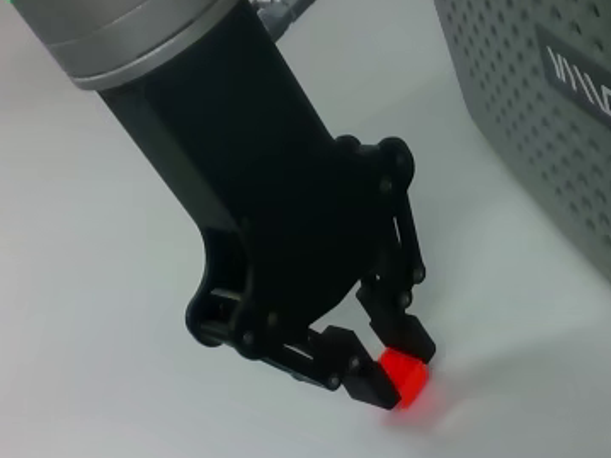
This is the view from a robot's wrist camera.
* **the small red block seen at (405, 375) camera distance:** 13.9 in
* **the point at (455, 353) / the small red block seen at (405, 375) distance:** 1.1 in
* **distance camera to the point at (455, 353):** 14.6 in
* **the point at (16, 344) depth beyond the point at (588, 303):** 3.8 in
* **distance camera to the point at (557, 9):** 11.1 in
* **the point at (557, 9) distance from the point at (588, 303):** 5.0 in
* **the point at (473, 351) z distance from camera:** 14.6 in
